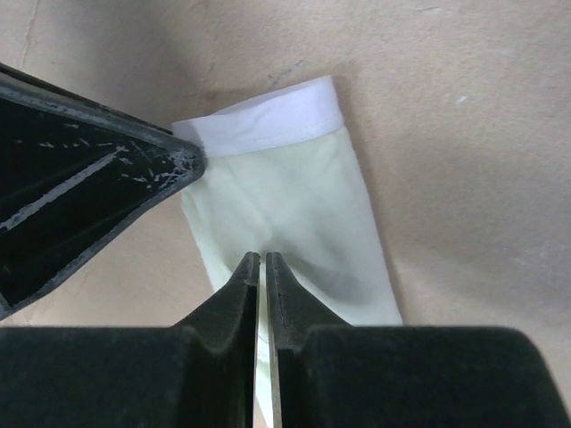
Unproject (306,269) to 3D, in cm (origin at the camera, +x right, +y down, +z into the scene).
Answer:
(0.8, 2.2, 15.7)

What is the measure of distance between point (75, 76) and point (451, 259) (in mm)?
174

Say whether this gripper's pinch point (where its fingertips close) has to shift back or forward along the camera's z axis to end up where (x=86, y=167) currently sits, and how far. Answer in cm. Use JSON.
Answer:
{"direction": "back", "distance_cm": 3.5}

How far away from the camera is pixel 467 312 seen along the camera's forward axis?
0.156 meters

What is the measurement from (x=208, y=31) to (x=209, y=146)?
0.041m

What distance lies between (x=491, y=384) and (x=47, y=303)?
0.958 ft

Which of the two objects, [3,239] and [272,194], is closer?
[3,239]

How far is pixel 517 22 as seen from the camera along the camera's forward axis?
0.364 feet

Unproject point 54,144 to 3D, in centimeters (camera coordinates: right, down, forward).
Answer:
(-6.5, -2.0, 10.6)

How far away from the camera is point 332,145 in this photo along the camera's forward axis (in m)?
0.134

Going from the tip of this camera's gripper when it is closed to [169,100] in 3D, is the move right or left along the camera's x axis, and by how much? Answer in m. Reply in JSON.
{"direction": "left", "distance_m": 0.039}

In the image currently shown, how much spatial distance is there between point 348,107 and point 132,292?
0.531 ft

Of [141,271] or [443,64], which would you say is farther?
[141,271]

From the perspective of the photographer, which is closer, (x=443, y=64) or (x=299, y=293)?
(x=299, y=293)

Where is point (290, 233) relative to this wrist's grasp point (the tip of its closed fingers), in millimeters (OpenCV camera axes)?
(11, -10, 4)

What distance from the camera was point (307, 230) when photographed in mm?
150

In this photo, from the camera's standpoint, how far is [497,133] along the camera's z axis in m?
0.125

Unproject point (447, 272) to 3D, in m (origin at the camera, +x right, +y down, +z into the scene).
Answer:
(0.062, 0.023, 0.151)

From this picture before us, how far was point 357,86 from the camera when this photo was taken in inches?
5.18

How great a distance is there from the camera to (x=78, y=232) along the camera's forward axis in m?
0.120

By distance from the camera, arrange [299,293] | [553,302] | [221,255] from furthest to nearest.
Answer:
1. [221,255]
2. [553,302]
3. [299,293]

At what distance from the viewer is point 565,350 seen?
0.493ft

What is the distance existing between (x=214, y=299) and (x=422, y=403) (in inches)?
2.78

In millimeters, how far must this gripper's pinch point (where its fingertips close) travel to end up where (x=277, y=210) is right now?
20

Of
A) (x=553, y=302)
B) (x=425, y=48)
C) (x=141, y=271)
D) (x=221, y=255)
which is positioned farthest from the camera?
(x=141, y=271)

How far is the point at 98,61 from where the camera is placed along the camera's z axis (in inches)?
6.25

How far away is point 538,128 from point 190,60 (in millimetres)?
120
